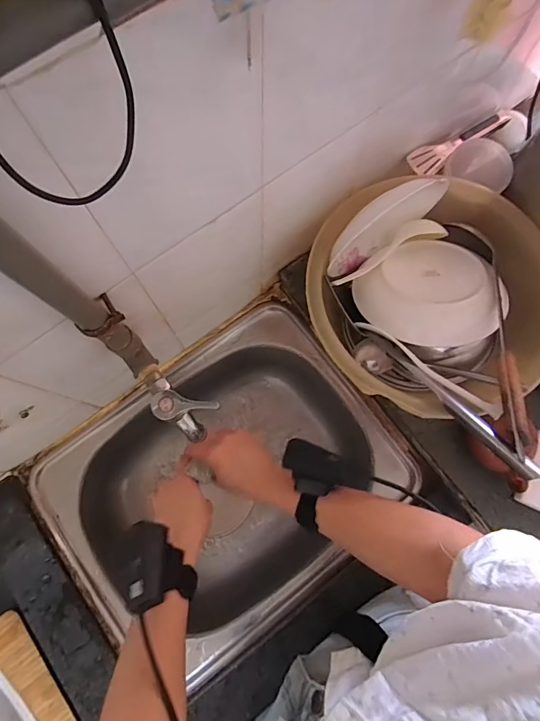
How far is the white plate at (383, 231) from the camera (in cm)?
56.3
